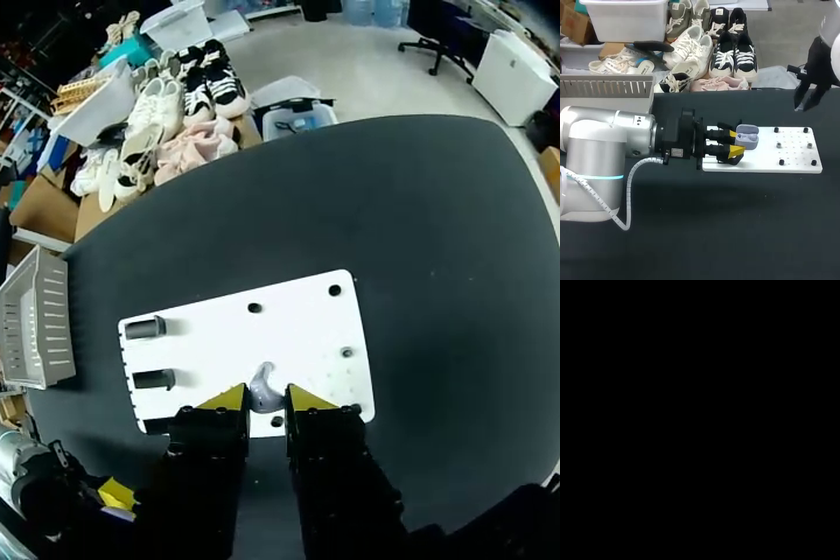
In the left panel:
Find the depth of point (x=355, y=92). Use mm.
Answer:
about 1122 millimetres
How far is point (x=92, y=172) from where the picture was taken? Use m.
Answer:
about 0.64 metres
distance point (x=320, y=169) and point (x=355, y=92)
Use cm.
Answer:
about 139 centimetres
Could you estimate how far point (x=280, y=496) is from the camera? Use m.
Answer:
about 0.21 metres
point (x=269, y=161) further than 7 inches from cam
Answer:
yes
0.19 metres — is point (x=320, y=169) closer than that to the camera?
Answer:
no
